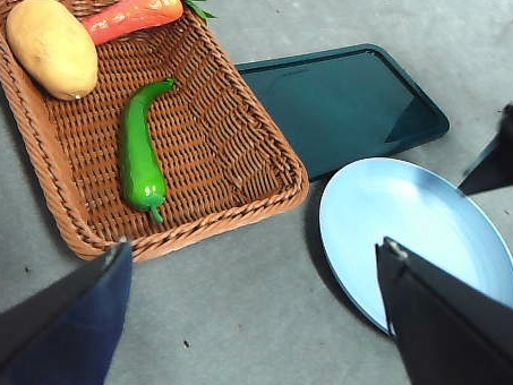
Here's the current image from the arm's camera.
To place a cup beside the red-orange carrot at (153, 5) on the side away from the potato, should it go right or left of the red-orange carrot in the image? right
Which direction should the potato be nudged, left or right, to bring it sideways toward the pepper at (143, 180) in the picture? right
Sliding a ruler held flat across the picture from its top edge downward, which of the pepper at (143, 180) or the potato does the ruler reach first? the potato
